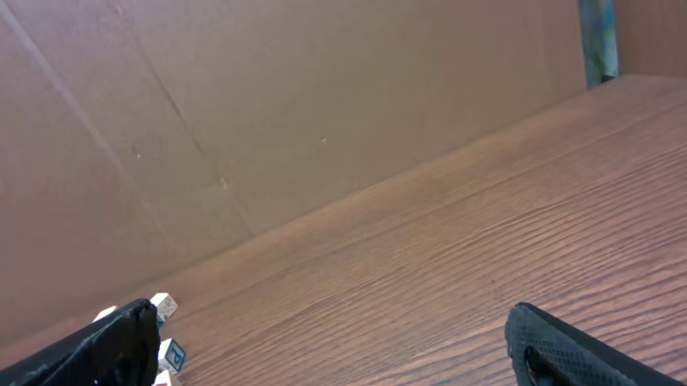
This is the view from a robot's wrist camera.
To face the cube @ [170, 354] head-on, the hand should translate 19.9 centimetres left and 26.7 centimetres down.
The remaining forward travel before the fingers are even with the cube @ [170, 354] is 21.3 centimetres.
